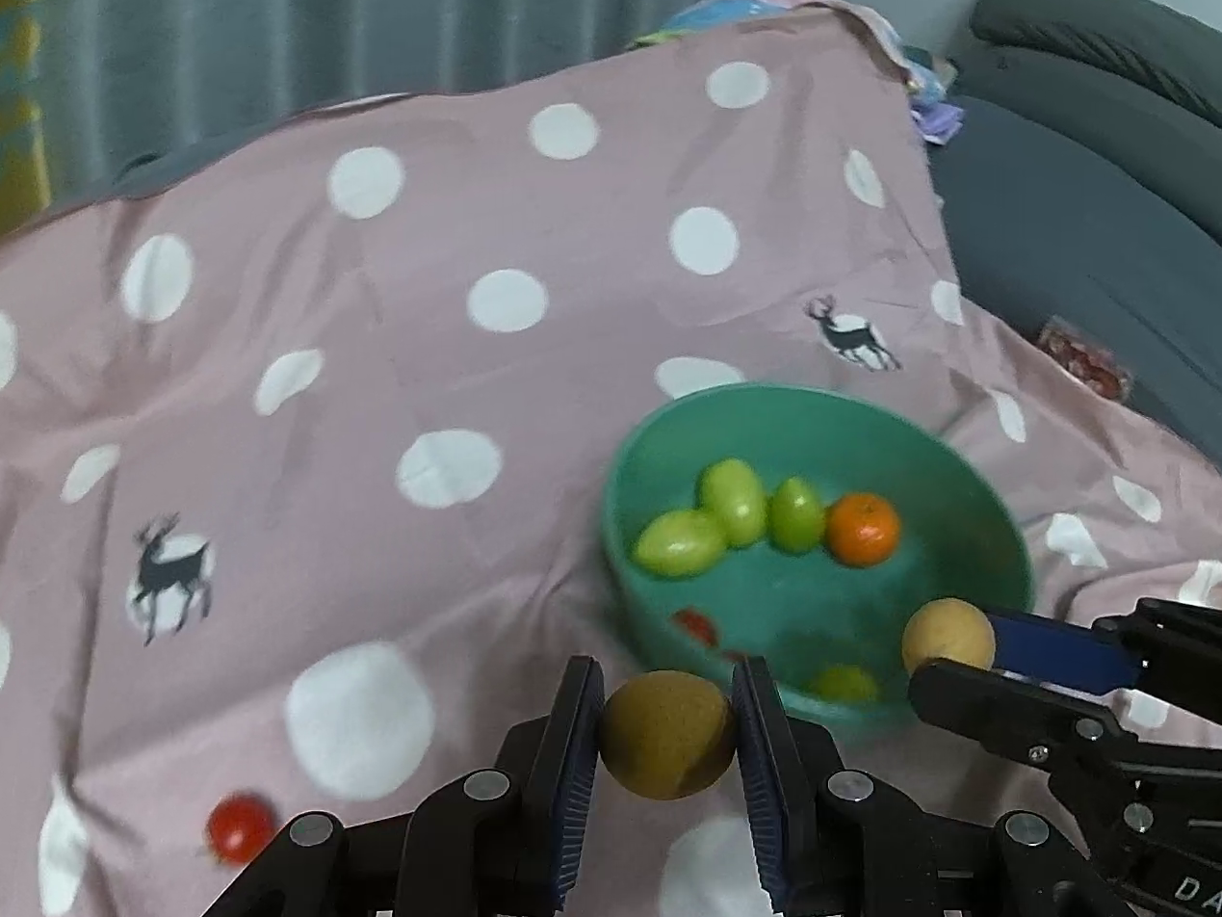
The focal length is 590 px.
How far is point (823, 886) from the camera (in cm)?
6.5
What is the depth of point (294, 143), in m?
0.360
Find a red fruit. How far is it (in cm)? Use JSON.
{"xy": [243, 825], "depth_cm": 17.1}
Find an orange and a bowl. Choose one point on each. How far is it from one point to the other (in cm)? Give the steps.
Orange: pixel (864, 525), depth ≈ 31.7 cm
Bowl: pixel (810, 612), depth ≈ 31.2 cm
Gap in the image plane ≈ 5.7 cm
Depth gap = 31.7 - 31.2 = 0.5 cm
Straight-line distance = √(gap in the image plane² + depth gap²) = √(5.7² + 0.5²) = 5.7 cm
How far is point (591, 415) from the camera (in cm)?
40.6
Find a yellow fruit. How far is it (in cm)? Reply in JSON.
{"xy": [665, 729], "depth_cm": 10.3}
